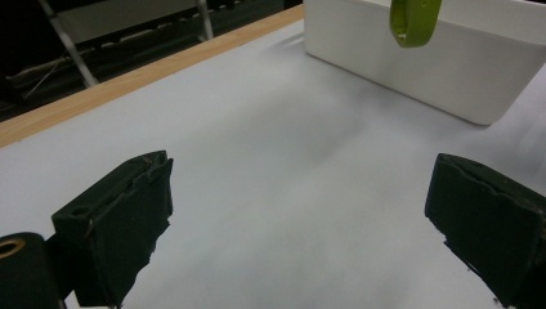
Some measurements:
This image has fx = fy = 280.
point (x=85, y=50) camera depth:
178.1 centimeters
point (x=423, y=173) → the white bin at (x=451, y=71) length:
11.2 centimeters
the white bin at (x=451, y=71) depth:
28.0 centimeters
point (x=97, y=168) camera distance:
28.0 centimeters
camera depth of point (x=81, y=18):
134.0 centimeters
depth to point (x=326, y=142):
29.1 centimeters
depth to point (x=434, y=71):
29.2 centimeters
